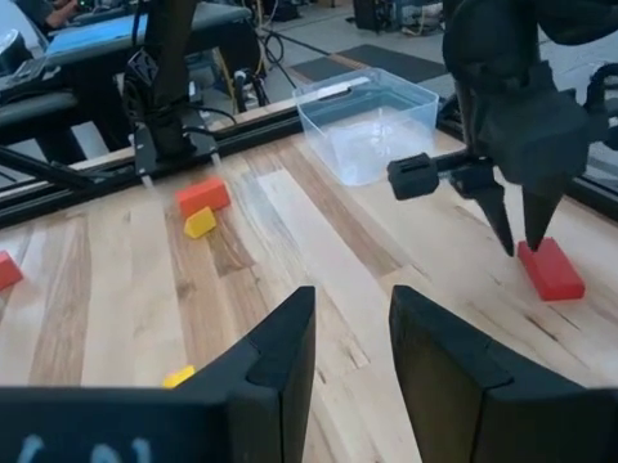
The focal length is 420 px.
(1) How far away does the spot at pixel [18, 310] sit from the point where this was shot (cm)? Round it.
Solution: Somewhere near 43 cm.
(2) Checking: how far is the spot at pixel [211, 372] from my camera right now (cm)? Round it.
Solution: 6 cm or so.
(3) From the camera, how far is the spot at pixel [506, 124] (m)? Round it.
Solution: Around 0.26 m.
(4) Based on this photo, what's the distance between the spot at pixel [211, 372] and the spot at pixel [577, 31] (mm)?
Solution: They're about 294 mm apart.
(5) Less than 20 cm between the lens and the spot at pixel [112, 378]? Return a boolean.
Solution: False
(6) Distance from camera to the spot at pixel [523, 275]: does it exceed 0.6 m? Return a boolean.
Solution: False
